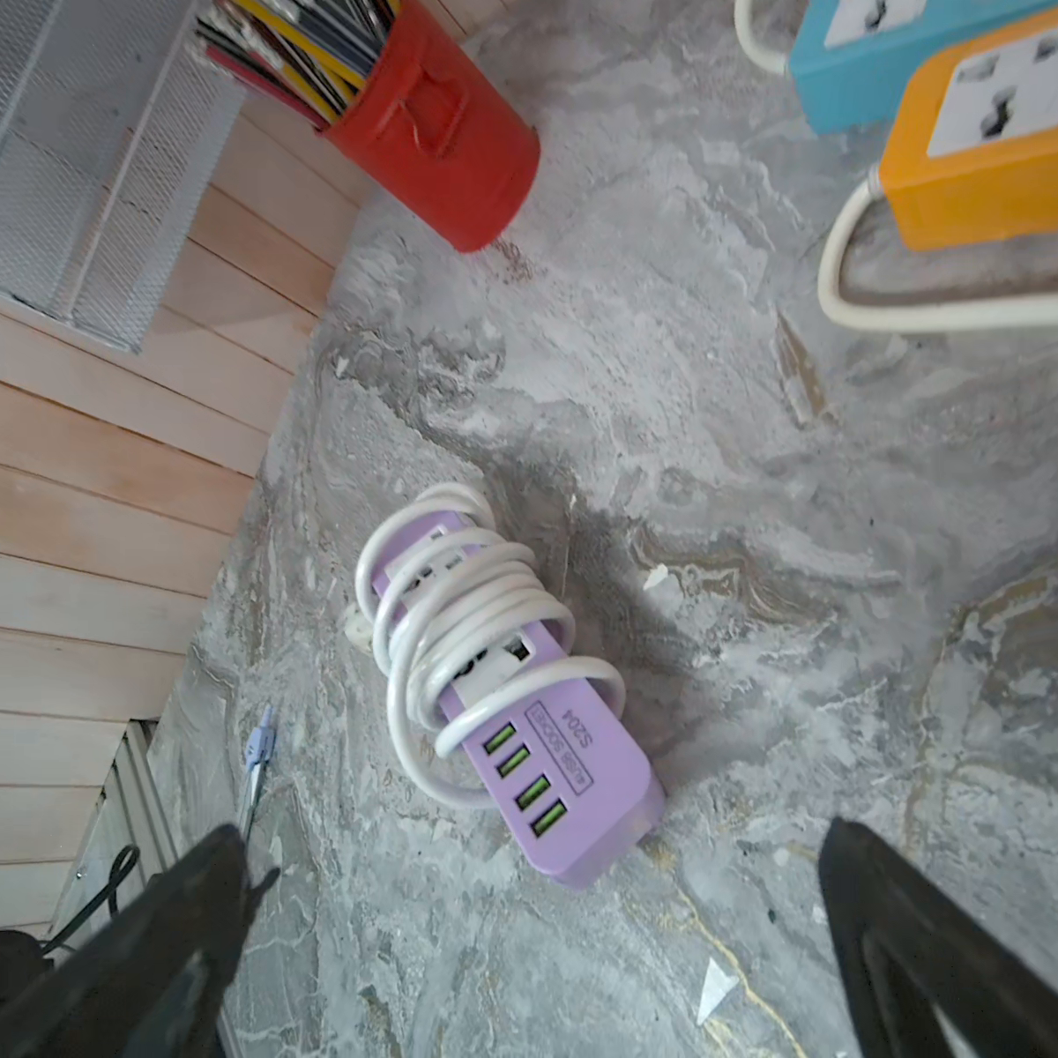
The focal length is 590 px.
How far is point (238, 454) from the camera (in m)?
0.62
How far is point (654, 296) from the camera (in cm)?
28.9
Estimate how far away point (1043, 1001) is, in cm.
6.3
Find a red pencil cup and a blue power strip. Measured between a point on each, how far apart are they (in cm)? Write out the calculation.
Red pencil cup: at (433, 134), depth: about 34.7 cm
Blue power strip: at (851, 78), depth: about 21.9 cm
Offset across the image: about 18.8 cm
Depth offset = 34.7 - 21.9 = 12.8 cm
Straight-line distance = sqrt(offset across the image^2 + depth offset^2) = sqrt(18.8^2 + 12.8^2) = 22.7 cm
